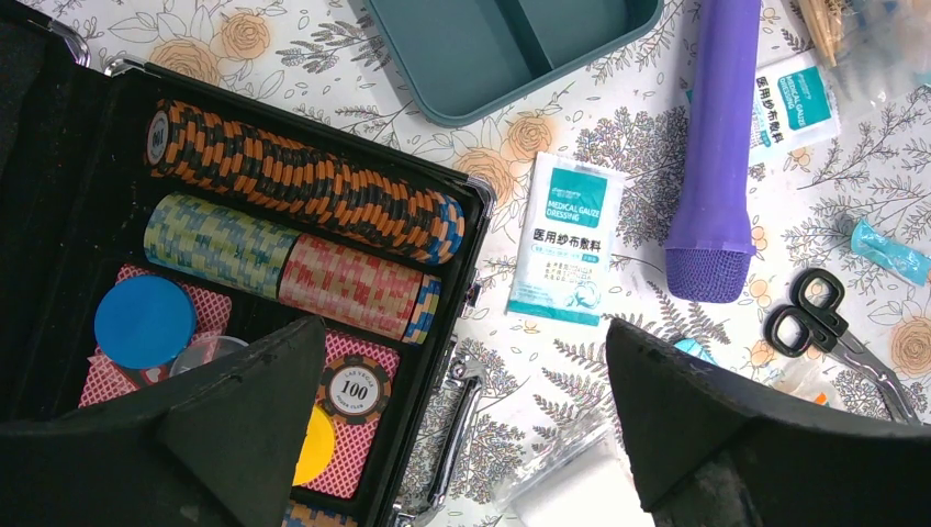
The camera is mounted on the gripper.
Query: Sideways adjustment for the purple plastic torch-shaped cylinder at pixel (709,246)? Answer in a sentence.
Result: The off-center distance of the purple plastic torch-shaped cylinder at pixel (709,246) from the gripper centerline is 13.6 centimeters to the right.
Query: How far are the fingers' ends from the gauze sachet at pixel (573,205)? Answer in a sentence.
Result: The gauze sachet at pixel (573,205) lies roughly 16.8 centimeters from the fingertips.
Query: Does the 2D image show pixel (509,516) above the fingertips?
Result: No.
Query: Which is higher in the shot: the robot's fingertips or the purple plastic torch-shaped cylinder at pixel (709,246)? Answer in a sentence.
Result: In the shot, the purple plastic torch-shaped cylinder at pixel (709,246) appears higher than the robot's fingertips.
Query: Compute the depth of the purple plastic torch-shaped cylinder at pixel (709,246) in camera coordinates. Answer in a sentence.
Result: The purple plastic torch-shaped cylinder at pixel (709,246) has a depth from the camera of 25.9 centimeters.
